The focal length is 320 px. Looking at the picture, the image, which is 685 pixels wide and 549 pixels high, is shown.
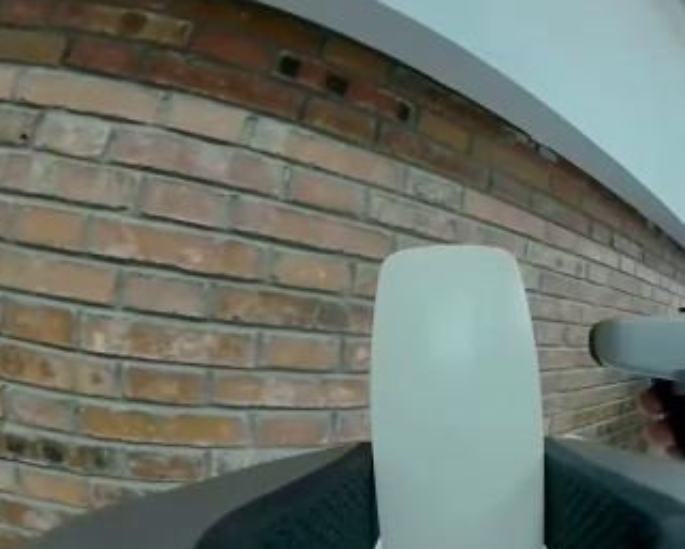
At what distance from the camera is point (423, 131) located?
51.5 centimetres

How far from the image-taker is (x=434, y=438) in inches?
3.02

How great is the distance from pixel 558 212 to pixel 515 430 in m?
0.725

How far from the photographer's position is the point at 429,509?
7.2 cm

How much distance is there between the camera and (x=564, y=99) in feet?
1.426

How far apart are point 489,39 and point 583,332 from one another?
705 mm

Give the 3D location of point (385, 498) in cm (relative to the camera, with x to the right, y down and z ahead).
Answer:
(0.8, 6.1, 7.7)

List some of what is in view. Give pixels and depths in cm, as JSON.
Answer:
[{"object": "handset", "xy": [453, 468], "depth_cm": 7.3}]

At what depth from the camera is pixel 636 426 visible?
773 mm

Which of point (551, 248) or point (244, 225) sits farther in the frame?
point (551, 248)

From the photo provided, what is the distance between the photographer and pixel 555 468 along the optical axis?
6.2 centimetres

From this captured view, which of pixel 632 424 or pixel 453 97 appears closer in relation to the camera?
pixel 453 97

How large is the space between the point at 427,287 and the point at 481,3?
536 millimetres

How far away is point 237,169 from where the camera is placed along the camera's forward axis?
44.1 cm

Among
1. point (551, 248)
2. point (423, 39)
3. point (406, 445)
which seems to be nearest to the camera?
point (406, 445)

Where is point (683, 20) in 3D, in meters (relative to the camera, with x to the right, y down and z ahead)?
(1.407, -1.238, 0.693)

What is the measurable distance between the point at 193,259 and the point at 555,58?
0.664 meters

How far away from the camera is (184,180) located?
16.67 inches
